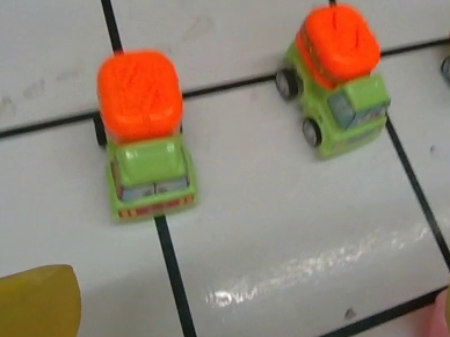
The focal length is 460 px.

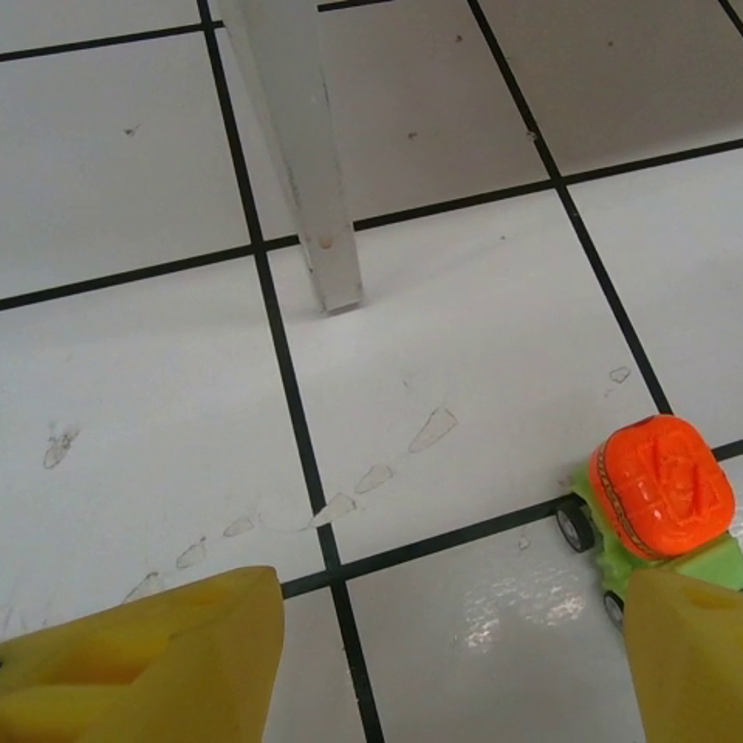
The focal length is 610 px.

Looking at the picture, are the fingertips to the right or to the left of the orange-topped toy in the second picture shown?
left

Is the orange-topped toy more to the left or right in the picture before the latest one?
left

